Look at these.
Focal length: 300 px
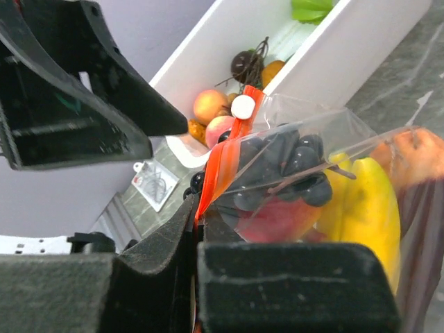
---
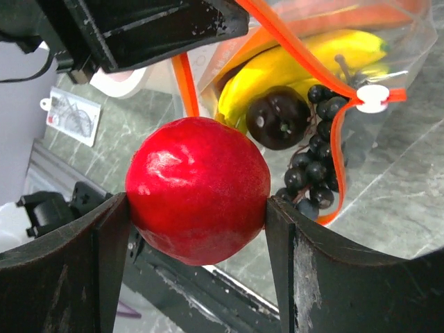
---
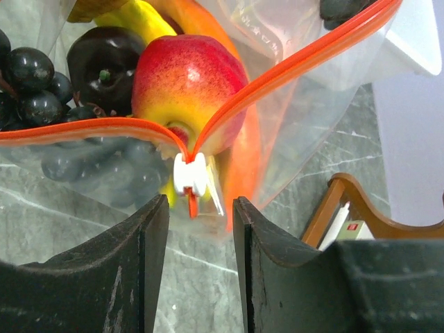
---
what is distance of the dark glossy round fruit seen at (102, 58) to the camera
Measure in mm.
approx. 187 mm
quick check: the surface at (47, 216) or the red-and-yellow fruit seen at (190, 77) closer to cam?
the red-and-yellow fruit seen at (190, 77)
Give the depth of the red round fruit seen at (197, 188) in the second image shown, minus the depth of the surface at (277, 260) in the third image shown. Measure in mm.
57 mm
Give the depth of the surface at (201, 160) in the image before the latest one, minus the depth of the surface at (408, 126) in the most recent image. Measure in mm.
-431 mm
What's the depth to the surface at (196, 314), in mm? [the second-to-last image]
approx. 433 mm
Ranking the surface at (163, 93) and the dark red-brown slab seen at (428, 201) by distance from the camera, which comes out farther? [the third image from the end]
the surface at (163, 93)
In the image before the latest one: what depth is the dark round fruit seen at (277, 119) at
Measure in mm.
approx. 277 mm
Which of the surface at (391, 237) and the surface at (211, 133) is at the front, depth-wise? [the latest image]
the surface at (211, 133)
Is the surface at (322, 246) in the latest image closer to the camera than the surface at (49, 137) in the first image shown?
no
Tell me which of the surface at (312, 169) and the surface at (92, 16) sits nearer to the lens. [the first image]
the surface at (312, 169)
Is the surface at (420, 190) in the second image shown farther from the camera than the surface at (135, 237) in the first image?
no
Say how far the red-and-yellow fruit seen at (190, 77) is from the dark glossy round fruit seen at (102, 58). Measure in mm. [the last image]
approx. 71 mm
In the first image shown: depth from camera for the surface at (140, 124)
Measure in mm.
approx. 218 mm
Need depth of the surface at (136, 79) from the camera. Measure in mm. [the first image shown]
approx. 209 mm
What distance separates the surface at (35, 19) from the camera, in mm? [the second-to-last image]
approx. 142 mm
